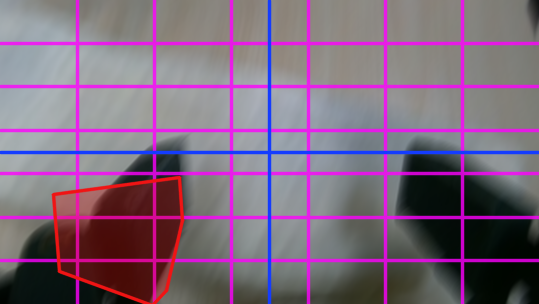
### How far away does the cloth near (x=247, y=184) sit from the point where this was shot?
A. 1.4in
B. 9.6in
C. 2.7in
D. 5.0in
D

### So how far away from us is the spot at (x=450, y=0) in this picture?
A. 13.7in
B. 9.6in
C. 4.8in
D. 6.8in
D

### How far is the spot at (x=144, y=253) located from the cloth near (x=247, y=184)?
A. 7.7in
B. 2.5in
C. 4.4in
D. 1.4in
B

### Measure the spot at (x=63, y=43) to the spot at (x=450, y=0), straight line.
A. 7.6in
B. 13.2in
A

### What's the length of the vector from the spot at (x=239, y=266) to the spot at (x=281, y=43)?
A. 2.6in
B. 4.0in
B

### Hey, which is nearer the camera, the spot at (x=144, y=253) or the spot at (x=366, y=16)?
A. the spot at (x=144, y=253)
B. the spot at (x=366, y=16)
A

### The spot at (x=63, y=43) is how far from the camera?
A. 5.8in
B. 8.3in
A

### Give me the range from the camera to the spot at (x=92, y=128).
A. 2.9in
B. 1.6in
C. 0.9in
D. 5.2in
D

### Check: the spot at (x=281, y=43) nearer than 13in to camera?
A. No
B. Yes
B

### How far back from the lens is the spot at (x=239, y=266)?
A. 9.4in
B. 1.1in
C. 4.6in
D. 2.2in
C

